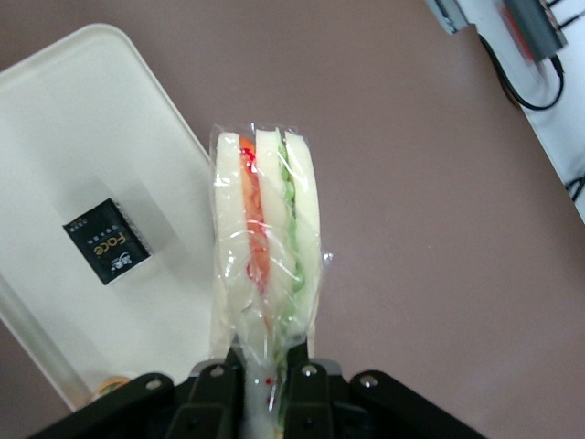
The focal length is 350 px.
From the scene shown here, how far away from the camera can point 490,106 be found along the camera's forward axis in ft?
1.469

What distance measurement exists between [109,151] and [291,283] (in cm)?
32.6

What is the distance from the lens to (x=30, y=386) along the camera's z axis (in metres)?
0.367

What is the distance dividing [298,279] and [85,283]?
32.6 cm

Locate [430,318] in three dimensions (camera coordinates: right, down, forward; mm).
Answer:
(167, 122, 435)

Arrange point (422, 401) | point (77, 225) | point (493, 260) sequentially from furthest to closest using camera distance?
point (493, 260)
point (77, 225)
point (422, 401)

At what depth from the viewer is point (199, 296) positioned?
15.44 inches

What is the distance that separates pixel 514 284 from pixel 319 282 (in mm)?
408

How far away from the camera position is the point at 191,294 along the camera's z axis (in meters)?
0.391

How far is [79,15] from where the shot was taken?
1.238ft

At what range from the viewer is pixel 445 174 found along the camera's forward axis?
439mm

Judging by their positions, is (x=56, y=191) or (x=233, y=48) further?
(x=233, y=48)

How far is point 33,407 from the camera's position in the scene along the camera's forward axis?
0.367 m

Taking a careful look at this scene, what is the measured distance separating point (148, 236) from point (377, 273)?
0.879ft

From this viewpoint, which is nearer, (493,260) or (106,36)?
(106,36)

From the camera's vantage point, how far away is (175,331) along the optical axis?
15.28 inches

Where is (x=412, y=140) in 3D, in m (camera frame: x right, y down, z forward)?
(0.143, -0.098, 0.433)

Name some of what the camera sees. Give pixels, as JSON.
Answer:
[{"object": "clear-wrapped triangular wedge sandwich", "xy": [265, 266]}]
